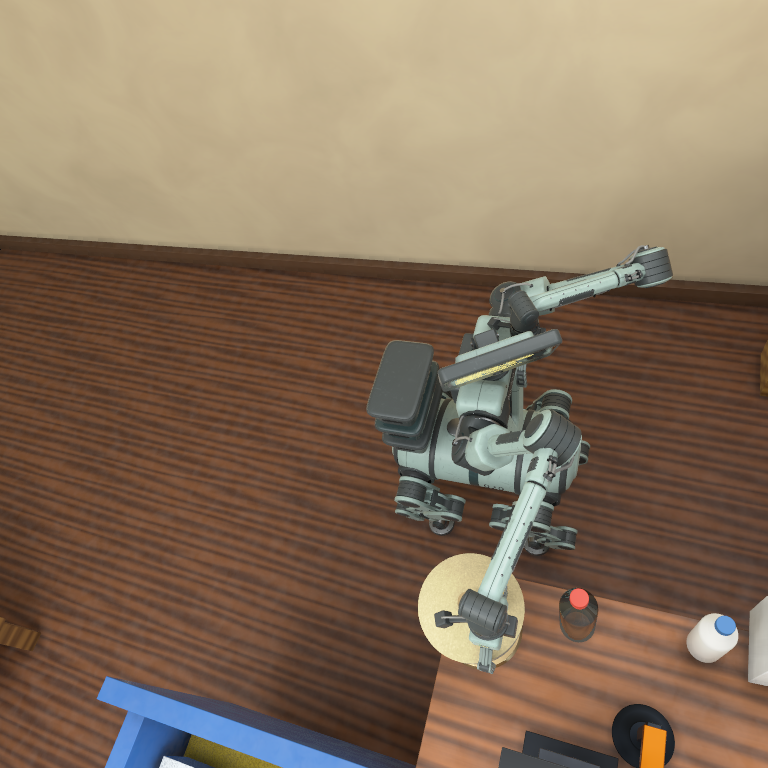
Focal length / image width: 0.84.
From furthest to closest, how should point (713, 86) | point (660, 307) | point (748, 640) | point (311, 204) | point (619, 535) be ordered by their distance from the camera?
point (311, 204) > point (660, 307) > point (619, 535) > point (713, 86) > point (748, 640)

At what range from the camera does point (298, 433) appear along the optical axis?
2734 millimetres

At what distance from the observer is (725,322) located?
2.53 meters

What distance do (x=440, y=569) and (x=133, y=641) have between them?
1643 mm

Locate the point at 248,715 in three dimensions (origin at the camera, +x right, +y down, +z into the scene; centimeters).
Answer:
(-35.6, 87.2, 171.1)

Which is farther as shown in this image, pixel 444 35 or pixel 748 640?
pixel 444 35

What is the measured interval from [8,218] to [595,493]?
3.39 m

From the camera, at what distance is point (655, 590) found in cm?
211.0

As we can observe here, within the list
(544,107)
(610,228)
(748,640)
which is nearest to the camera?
(748,640)

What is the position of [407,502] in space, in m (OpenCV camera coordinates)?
(0.072, 0.362, 1.987)

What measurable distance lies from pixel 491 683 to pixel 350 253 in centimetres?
209.4

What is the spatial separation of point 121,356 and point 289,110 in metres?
1.52

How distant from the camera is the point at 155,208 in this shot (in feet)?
10.34

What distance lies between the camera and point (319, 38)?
208.6 cm

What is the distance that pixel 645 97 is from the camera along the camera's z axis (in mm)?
1952

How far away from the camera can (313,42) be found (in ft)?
6.91

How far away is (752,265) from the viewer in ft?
7.91

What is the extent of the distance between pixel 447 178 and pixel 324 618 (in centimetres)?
167.8

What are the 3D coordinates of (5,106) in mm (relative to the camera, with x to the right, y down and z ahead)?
(-1630, -1195, 2803)

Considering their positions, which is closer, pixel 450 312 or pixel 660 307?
pixel 660 307

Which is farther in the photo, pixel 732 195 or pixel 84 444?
pixel 84 444

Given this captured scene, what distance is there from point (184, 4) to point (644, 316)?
6.628 ft

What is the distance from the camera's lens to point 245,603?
2412 mm
